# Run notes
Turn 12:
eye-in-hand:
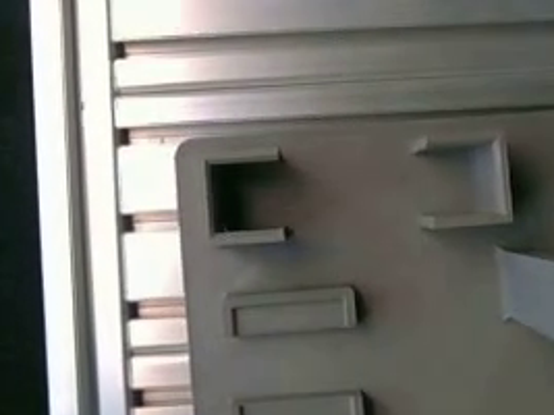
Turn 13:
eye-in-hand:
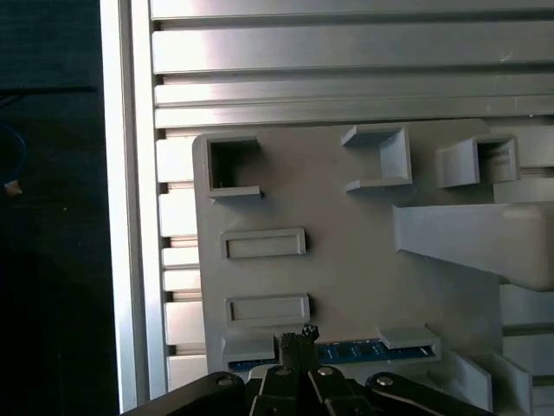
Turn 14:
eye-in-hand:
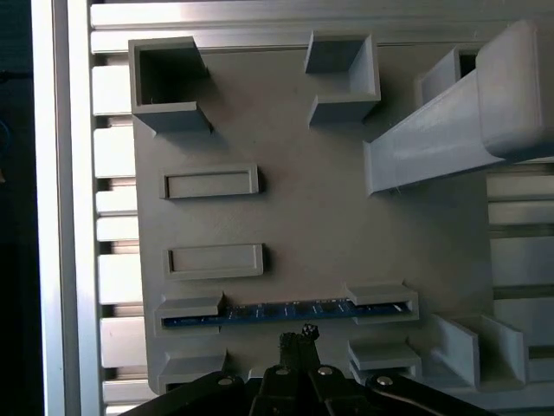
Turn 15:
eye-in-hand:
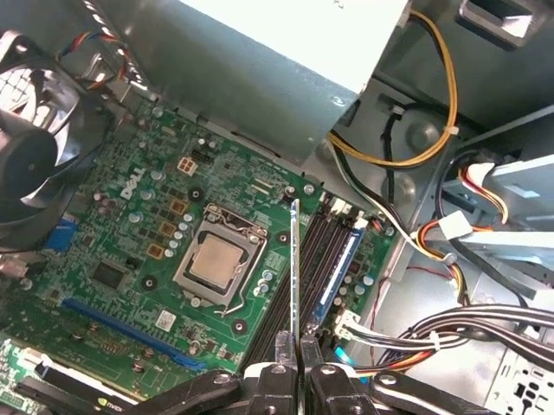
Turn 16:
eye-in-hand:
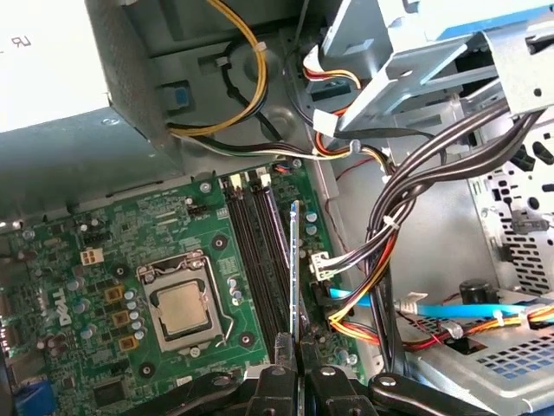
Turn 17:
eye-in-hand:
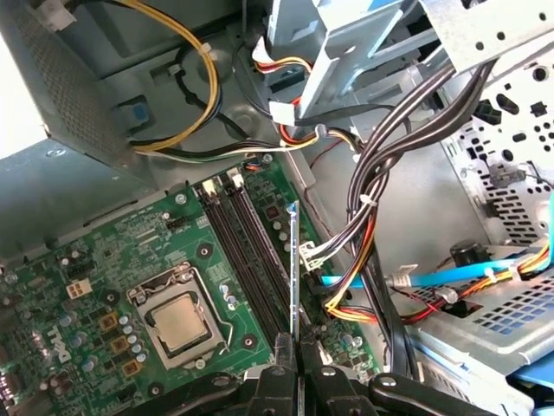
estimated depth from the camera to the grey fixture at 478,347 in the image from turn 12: 14.6 inches
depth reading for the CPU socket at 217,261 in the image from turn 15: 10.1 inches
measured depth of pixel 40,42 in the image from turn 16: 4.7 inches
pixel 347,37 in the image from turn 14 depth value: 6.9 inches
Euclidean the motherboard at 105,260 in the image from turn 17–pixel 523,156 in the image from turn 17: 12.3 inches
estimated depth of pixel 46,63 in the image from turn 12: 15.0 inches
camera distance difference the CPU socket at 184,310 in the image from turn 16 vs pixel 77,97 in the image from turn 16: 5.1 inches
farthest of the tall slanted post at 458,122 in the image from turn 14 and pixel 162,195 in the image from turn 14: pixel 162,195 in the image from turn 14
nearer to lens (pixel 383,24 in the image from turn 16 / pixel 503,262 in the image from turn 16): pixel 383,24 in the image from turn 16
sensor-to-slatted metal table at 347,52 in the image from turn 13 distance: 10.0 inches
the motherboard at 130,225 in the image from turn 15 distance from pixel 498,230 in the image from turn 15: 9.8 inches
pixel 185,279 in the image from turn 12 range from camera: 14.7 inches
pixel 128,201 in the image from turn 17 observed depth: 10.1 inches
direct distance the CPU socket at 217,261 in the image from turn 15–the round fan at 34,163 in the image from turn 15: 5.2 inches
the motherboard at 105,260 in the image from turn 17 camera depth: 9.9 inches
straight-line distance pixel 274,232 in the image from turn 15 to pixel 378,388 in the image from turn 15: 7.1 inches
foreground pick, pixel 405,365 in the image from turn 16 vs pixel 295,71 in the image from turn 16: pixel 405,365 in the image from turn 16
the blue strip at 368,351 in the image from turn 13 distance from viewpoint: 9.0 inches
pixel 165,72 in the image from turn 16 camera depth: 10.9 inches
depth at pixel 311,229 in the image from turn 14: 8.3 inches
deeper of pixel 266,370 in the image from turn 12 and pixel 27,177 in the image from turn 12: pixel 27,177 in the image from turn 12
